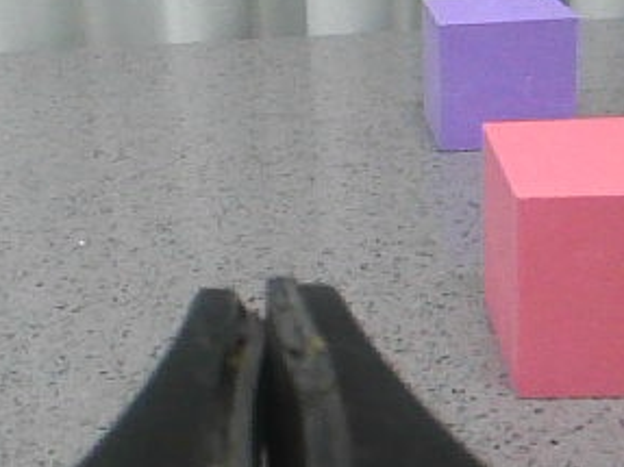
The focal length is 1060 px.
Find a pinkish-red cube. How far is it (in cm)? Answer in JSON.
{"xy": [618, 216], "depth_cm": 27.7}
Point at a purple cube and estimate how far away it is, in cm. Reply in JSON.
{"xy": [498, 48], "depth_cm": 47.0}
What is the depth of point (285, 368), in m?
0.10
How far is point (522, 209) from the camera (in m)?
0.28
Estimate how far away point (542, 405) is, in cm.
29.2
